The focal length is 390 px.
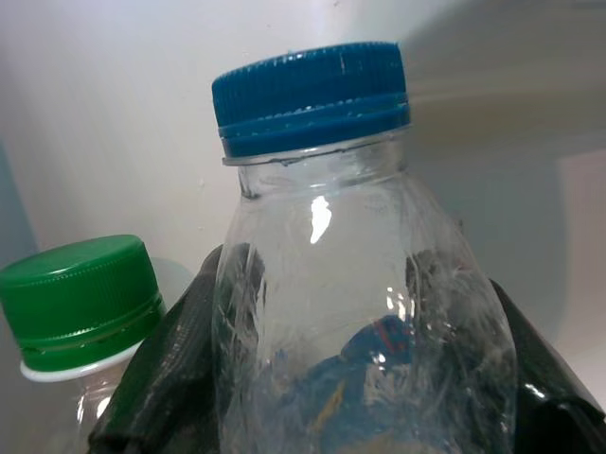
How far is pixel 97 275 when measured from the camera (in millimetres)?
83

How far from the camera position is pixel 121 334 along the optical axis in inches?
3.41

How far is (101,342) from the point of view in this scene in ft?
0.28

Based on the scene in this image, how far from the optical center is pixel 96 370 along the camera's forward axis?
0.278 ft

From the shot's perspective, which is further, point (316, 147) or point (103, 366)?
point (103, 366)

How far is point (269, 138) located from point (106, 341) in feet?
0.20

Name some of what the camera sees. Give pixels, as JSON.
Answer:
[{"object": "blue-capped bottle", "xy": [350, 285]}]

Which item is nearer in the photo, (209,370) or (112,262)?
(209,370)

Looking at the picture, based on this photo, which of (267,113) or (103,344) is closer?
(267,113)

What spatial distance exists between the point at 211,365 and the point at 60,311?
0.04 metres

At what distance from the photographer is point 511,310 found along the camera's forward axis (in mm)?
70

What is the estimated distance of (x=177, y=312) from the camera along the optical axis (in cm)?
6.8

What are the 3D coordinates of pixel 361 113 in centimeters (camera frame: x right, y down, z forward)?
(0.9, -1.8, 6.0)

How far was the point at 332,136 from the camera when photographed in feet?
0.20

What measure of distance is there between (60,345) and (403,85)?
0.286 ft

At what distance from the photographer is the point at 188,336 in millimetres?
63

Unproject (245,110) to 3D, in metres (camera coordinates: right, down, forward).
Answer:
(-0.010, -0.019, 0.062)
